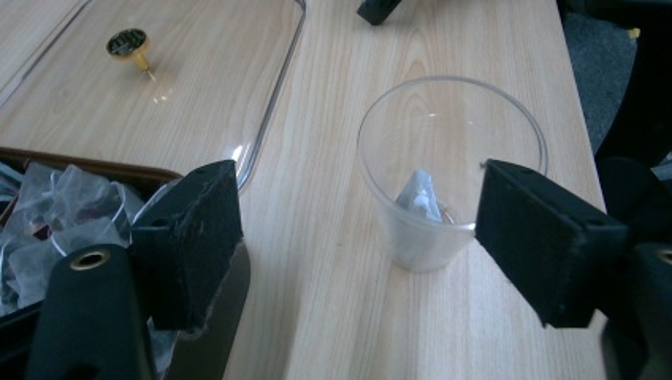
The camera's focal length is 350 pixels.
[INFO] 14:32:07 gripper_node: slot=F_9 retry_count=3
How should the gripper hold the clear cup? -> Gently, so it doesn't get crushed.
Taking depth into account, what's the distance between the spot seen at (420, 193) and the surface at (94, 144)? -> Straight line: 10.2 inches.
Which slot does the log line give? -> F_9
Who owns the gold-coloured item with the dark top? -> I can't tell from the photo who owns it.
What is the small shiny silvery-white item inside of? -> It is inside the clear plastic cup.
